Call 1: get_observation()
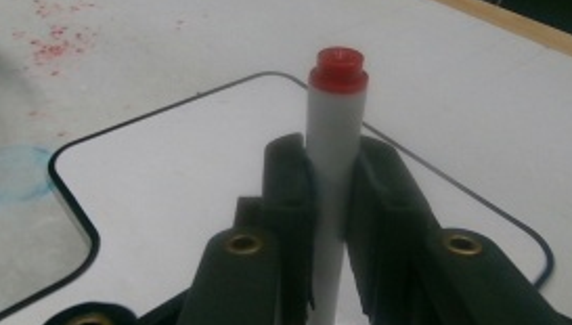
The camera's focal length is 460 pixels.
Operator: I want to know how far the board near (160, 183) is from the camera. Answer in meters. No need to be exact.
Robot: Roughly 0.22 meters
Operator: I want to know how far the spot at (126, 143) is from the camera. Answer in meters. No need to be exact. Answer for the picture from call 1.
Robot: Roughly 0.24 meters
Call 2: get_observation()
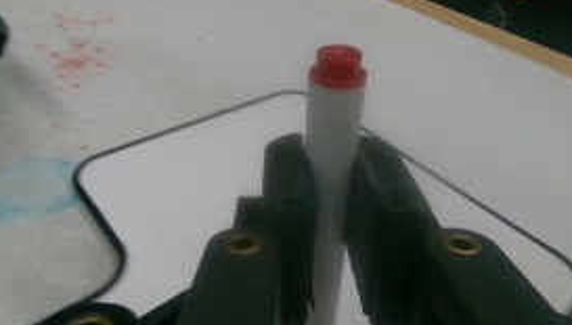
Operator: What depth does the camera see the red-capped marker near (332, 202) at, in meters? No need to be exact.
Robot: Roughly 0.09 meters
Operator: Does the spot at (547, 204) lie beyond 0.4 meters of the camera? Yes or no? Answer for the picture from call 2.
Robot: No
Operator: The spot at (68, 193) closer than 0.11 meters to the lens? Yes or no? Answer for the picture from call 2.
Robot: No
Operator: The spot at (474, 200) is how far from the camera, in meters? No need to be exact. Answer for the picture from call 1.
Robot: Roughly 0.23 meters
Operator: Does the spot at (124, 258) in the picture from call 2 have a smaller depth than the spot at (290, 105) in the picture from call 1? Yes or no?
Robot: Yes
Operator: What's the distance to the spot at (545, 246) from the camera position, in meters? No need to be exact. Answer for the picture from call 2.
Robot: Roughly 0.22 meters
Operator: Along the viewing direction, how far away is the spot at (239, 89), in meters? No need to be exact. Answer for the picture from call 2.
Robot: Roughly 0.31 meters
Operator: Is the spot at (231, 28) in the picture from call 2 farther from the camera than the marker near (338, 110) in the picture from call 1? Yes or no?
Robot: Yes
